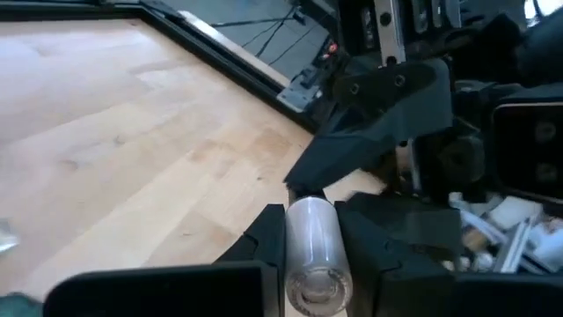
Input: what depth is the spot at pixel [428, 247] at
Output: 134 millimeters
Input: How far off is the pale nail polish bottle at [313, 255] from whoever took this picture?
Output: 74 millimeters
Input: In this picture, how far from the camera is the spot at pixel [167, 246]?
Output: 223 millimeters
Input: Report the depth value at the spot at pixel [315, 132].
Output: 496 millimeters
